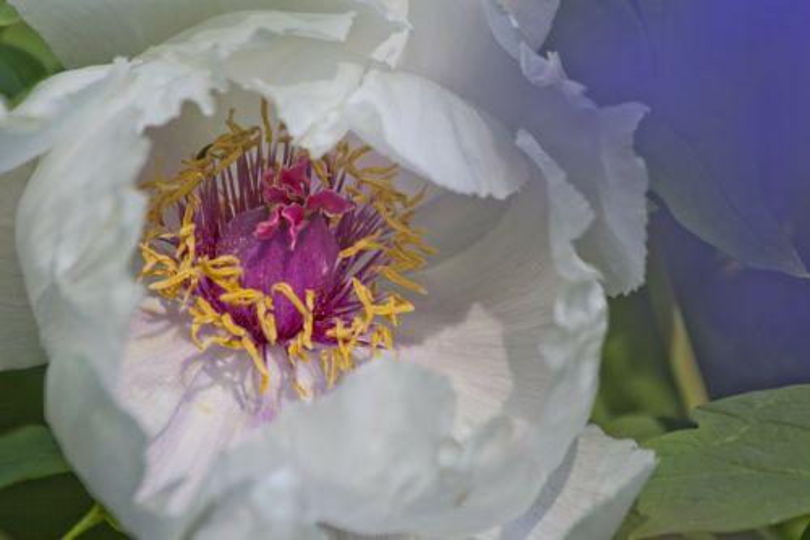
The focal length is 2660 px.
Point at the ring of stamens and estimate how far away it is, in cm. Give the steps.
Pixel: (255, 308)
Opposite edges: (148, 214), (423, 292)
Size in pixels = √((423 - 148)² + (292 - 214)²) = 286 px
True size ≈ 5.4 cm
Distance = focal length · true size / size in pixels = 2660 · 5.4 / 286 = 50.2 cm
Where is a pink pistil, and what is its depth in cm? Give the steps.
Pixel: (297, 201)
Opposite edges: (256, 226), (336, 192)
Size in pixels = √((336 - 256)² + (226 - 192)²) = 87 px
True size ≈ 1.6 cm
Distance = focal length · true size / size in pixels = 2660 · 1.6 / 87 = 48.9 cm
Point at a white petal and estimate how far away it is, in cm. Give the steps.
Pixel: (386, 458)
Opposite edges: (227, 454), (538, 467)
Size in pixels = √((538 - 227)² + (467 - 454)²) = 311 px
True size ≈ 5.0 cm
Distance = focal length · true size / size in pixels = 2660 · 5.0 / 311 = 42.8 cm
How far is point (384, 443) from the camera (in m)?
0.427
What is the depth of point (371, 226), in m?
0.513
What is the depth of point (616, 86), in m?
0.497
